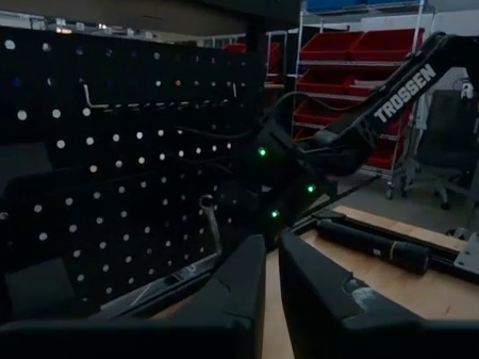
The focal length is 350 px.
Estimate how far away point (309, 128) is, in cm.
384.5
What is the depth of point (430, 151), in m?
3.318
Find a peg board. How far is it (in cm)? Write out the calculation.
Position in the image: (86, 177)
Endpoints: (68, 277), (92, 37)
Apparent size = sqrt((92 - 68)^2 + (277 - 37)^2) = 241 px
Real size ≈ 27.3 cm
Distance from the camera = focal length * real size / apparent size = 350 * 27.3 / 241 = 39.6 cm
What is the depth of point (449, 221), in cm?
285.4
